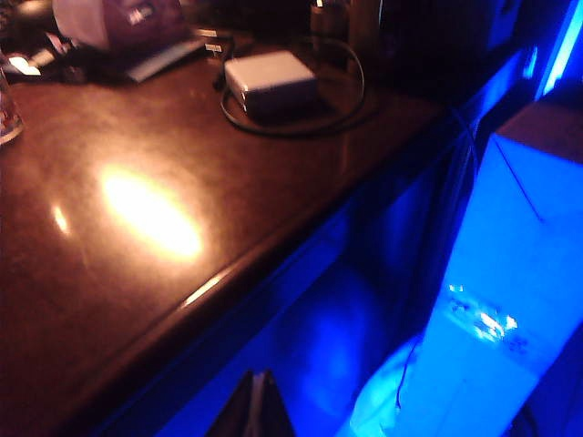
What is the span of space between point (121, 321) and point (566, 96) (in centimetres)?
40.5

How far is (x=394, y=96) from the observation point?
452mm

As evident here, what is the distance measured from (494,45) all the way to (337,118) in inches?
11.05

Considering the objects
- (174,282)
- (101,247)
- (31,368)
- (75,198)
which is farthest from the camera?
(75,198)

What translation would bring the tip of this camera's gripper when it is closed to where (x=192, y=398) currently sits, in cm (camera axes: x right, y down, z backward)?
(-5.4, 7.3, -15.7)

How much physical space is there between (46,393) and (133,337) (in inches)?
1.78

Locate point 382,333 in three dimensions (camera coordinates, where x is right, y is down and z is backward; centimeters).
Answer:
(19.7, 26.9, -95.7)

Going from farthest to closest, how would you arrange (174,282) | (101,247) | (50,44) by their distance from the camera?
(50,44), (101,247), (174,282)

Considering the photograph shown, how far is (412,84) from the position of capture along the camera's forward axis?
0.474m

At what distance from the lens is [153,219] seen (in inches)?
11.66

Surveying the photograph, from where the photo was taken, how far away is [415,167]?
40.4 centimetres

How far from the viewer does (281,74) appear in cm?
42.7

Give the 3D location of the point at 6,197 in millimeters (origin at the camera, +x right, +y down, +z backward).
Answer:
(-223, -15, -319)

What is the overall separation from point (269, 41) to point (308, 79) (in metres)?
0.222

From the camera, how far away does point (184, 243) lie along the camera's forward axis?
0.276 meters

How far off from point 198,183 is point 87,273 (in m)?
0.108

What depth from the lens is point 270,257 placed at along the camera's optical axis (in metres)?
0.271

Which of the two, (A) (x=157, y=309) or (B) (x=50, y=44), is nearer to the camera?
(A) (x=157, y=309)

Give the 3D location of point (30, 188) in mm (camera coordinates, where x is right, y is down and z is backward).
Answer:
(-209, -22, -327)

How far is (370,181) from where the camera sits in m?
0.341

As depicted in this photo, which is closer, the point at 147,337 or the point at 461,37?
the point at 147,337

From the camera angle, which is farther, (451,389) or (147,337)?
(451,389)

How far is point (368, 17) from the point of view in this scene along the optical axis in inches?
17.77

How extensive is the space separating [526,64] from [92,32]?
612 millimetres

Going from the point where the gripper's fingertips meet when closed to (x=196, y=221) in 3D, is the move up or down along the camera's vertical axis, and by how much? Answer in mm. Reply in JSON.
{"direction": "up", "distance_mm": 34}

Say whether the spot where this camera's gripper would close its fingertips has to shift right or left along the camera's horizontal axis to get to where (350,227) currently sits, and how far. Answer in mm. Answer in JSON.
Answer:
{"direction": "right", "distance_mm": 52}

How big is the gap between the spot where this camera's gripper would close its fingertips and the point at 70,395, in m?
0.149
